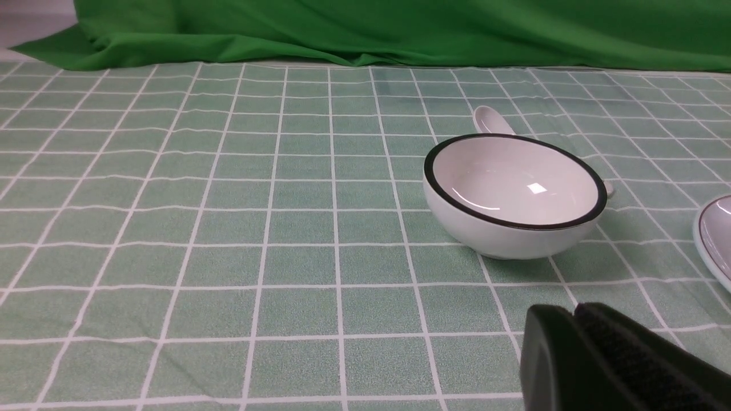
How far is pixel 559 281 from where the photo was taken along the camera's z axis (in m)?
0.333

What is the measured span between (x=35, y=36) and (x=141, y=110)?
0.818 ft

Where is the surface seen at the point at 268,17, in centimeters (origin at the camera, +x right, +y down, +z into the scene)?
(-11.2, -22.0, 58.8)

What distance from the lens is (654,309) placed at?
31.9cm

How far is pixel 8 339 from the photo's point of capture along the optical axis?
0.891 ft

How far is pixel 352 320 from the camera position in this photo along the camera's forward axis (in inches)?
11.65

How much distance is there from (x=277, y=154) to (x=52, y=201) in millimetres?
168

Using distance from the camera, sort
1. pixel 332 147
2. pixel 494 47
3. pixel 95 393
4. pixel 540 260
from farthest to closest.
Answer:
pixel 494 47
pixel 332 147
pixel 540 260
pixel 95 393

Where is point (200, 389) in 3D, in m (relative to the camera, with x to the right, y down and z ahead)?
(-0.082, 0.087, 0.254)

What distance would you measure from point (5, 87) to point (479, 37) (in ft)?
1.671

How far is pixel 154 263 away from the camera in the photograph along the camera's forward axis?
1.063 ft

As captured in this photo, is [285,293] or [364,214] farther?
[364,214]

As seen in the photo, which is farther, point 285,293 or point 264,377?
point 285,293

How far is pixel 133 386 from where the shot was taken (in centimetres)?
25.4

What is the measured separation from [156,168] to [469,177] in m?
0.244

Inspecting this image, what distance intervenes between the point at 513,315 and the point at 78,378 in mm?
236

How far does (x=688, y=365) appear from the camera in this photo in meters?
0.086

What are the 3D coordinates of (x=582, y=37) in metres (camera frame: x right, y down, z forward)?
(0.259, -0.211, 0.625)

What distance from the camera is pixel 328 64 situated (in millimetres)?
607

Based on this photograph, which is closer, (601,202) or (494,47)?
(601,202)

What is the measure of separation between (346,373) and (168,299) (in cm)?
11.5

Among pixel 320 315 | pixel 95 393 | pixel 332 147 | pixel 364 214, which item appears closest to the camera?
pixel 95 393

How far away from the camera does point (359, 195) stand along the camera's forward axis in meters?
0.398
